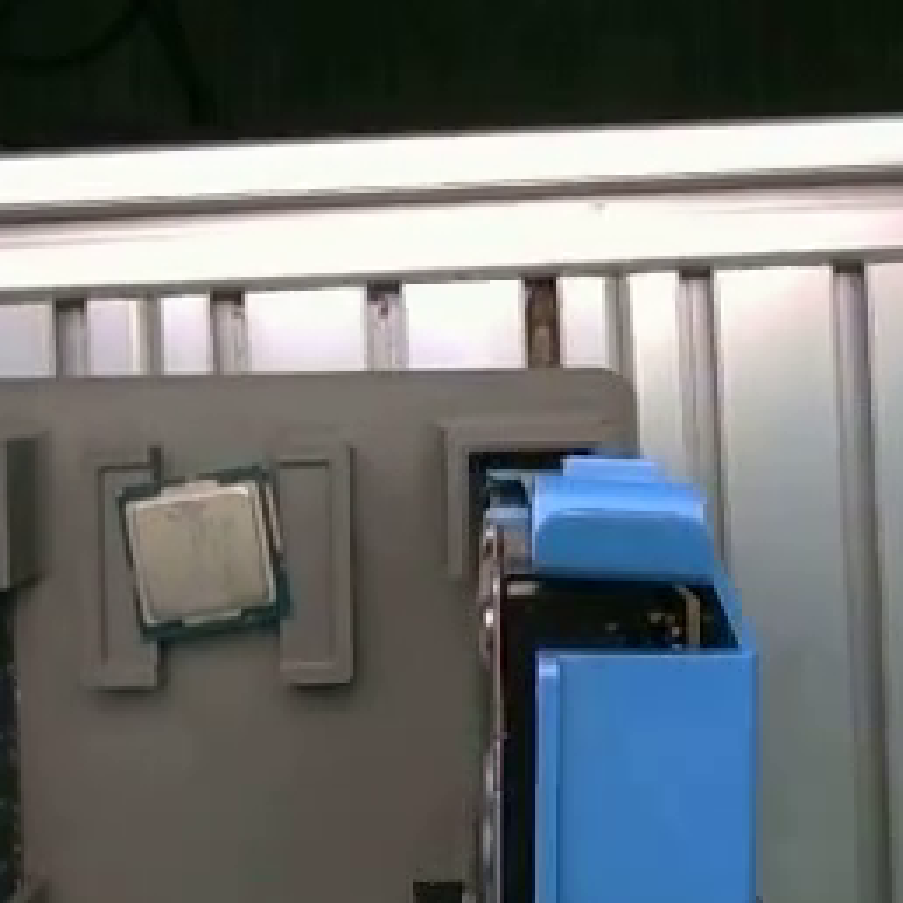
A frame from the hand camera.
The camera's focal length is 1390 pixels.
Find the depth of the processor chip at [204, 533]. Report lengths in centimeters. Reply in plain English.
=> In camera coordinates, the processor chip at [204, 533] has a depth of 33.1 cm.
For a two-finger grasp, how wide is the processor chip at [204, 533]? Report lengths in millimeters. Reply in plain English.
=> In reality, the processor chip at [204, 533] is 35 mm wide.
